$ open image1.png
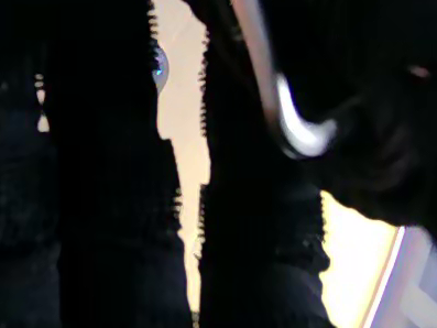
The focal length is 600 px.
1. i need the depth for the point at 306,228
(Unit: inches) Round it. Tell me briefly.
5 inches or so.
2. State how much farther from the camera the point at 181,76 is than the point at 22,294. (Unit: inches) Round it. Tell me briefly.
Approximately 16 inches.
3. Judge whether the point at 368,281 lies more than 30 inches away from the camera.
No.
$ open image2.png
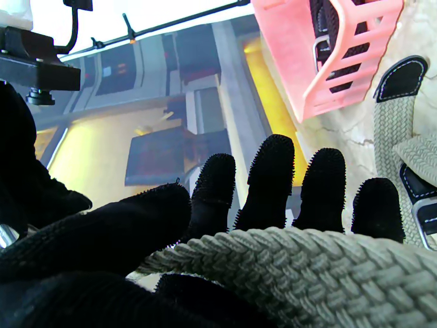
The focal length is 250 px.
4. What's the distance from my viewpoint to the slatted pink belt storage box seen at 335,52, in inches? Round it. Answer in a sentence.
It's roughly 8 inches from the lens.
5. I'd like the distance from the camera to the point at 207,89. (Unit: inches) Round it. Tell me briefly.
Looks like 31 inches.
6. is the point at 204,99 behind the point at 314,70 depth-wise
Yes.
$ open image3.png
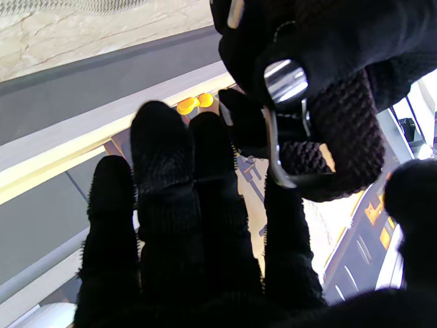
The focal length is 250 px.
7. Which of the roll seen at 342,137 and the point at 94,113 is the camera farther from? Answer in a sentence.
That would be the point at 94,113.
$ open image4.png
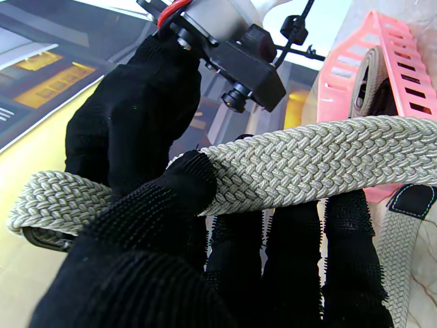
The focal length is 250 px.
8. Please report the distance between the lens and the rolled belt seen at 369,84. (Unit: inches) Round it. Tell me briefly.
Somewhere near 13 inches.
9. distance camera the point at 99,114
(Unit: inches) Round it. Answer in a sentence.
The camera is 6 inches from the point at 99,114.
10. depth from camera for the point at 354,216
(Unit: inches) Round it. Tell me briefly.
4 inches, roughly.
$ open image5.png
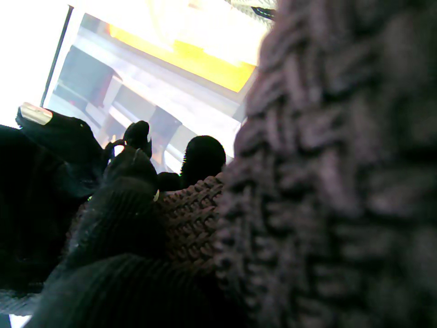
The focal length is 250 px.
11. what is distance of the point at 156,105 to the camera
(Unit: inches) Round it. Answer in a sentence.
Its depth is about 26 inches.
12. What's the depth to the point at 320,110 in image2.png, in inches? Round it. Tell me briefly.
11 inches, roughly.
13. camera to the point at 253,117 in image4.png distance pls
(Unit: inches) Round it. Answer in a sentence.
The camera is 31 inches from the point at 253,117 in image4.png.
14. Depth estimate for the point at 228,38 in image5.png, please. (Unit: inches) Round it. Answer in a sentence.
The point at 228,38 in image5.png sits about 17 inches away.
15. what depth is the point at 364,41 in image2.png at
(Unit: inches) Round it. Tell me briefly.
About 8 inches from the camera.
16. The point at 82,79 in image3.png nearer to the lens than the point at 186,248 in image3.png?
No.
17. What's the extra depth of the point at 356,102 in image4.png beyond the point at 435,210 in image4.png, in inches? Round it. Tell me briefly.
5 inches farther.
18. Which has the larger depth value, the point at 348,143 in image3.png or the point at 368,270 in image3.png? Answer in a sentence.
The farther one is the point at 368,270 in image3.png.
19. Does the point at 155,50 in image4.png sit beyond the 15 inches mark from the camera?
No.
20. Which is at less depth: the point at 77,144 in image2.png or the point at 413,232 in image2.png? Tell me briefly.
the point at 413,232 in image2.png
